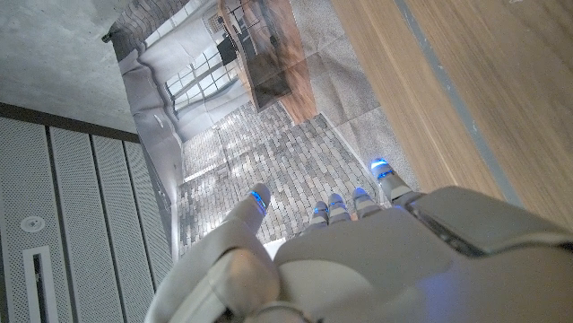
Q: Find the depth of the spot at pixel 501,123.
A: around 7.1 inches
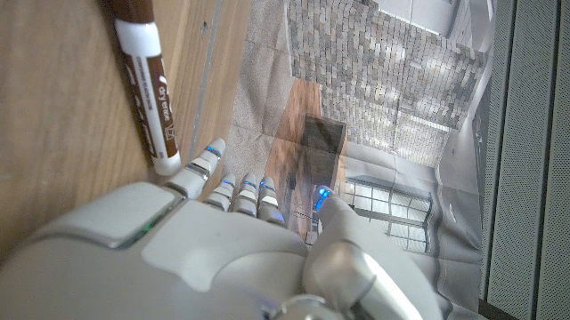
Q: Find the depth of the spot at pixel 504,258.
A: around 43.5 inches
